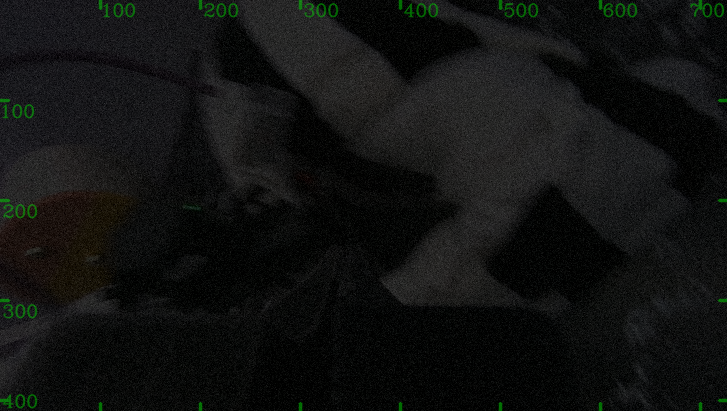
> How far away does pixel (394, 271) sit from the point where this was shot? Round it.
28 cm.
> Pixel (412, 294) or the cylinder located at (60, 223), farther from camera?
The cylinder located at (60, 223).
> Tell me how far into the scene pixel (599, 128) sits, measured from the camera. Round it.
22 cm.
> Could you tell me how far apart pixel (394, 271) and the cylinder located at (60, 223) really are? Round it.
54 cm.
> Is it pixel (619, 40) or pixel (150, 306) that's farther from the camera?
Pixel (619, 40).
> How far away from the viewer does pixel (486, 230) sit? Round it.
23 cm.
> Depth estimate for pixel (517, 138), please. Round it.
23 cm.
